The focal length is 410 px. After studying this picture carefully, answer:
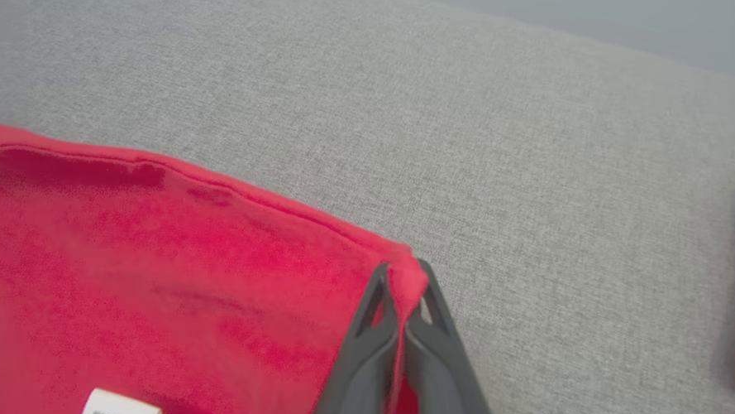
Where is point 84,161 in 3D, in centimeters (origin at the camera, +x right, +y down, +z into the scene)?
(-11.5, -1.8, 17.3)

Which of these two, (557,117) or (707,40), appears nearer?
(557,117)

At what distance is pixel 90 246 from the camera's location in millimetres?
171

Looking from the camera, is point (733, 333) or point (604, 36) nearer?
point (733, 333)

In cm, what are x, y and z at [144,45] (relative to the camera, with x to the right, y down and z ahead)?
(-13.6, -9.8, 26.2)

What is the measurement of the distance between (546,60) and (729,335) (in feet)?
0.608

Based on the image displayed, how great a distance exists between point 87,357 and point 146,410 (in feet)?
0.171

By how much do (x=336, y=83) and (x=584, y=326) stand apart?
0.581 feet

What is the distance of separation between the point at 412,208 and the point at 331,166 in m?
0.045

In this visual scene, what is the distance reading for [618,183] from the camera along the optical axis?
19.1 centimetres

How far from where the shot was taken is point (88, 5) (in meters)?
0.294

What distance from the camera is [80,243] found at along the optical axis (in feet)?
0.564

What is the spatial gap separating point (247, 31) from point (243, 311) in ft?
0.631

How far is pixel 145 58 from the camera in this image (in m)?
0.254

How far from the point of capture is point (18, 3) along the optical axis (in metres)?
0.301

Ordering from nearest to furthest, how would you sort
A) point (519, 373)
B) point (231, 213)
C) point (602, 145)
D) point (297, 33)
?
1. point (519, 373)
2. point (231, 213)
3. point (602, 145)
4. point (297, 33)

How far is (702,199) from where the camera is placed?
0.607 ft

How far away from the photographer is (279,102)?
227mm

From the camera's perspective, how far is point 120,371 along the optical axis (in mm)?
148

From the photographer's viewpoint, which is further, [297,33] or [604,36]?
[604,36]

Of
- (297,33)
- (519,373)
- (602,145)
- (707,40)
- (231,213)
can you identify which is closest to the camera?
(519,373)

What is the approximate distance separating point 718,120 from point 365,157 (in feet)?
0.678

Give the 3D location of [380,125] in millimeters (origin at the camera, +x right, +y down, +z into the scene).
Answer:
(6, -42, 216)
